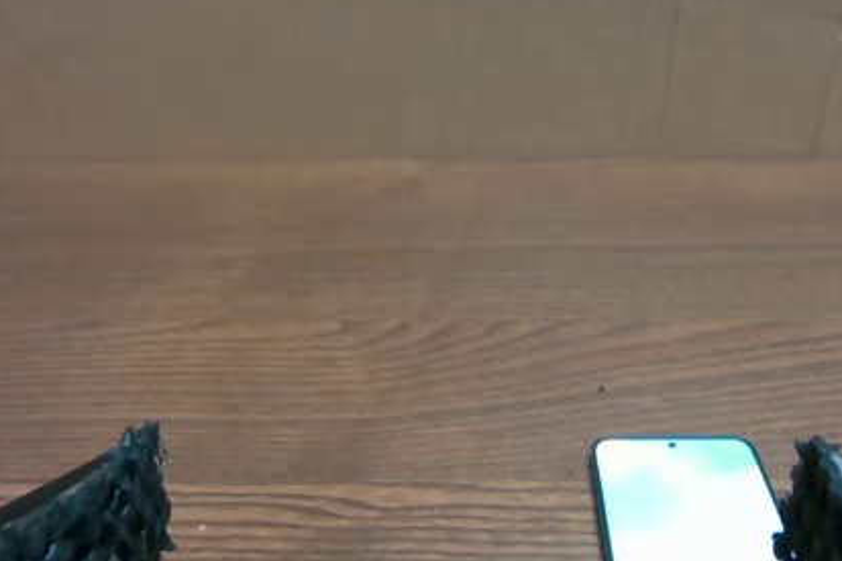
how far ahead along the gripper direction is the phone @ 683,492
0.140 metres

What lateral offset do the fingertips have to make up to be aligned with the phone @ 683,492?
right: 0.087 metres

